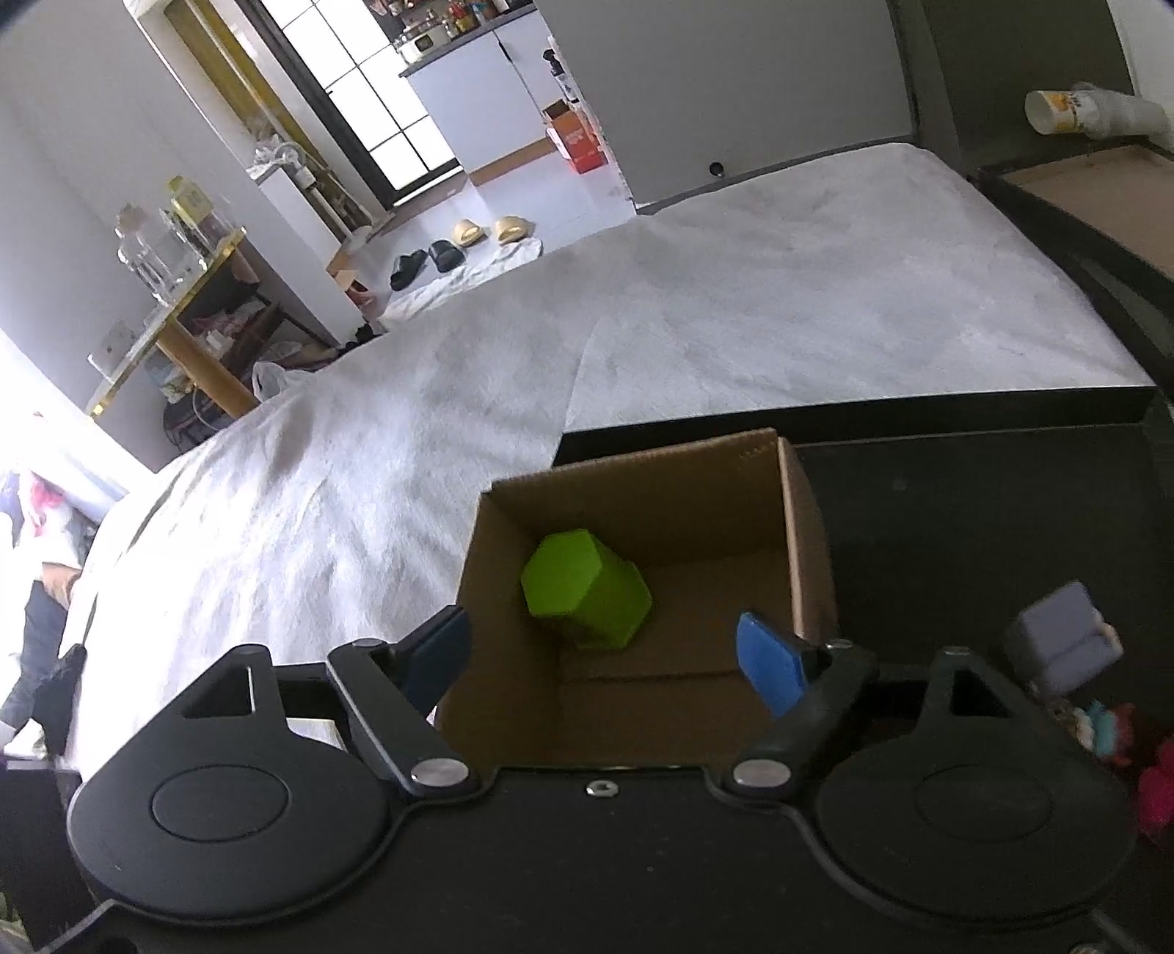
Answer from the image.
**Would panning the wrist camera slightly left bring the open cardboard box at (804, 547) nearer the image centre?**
no

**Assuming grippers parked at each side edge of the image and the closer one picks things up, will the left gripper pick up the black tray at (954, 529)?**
no

